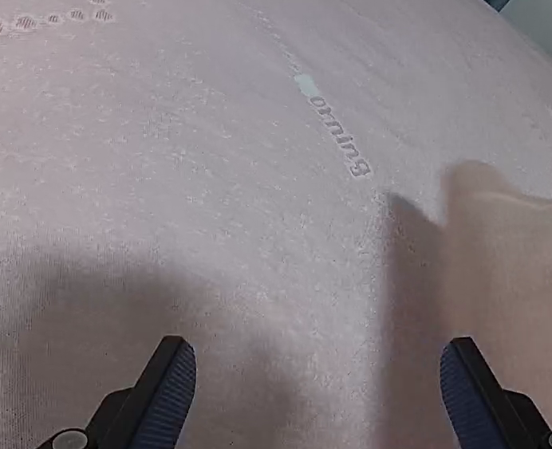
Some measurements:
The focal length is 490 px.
| proximity winner point (530,49) vs point (379,375) | point (379,375) |
| the bed at (87,146) depth (from camera) (m) | 0.285 |
| point (465,37) camera distance (m) | 0.900 |
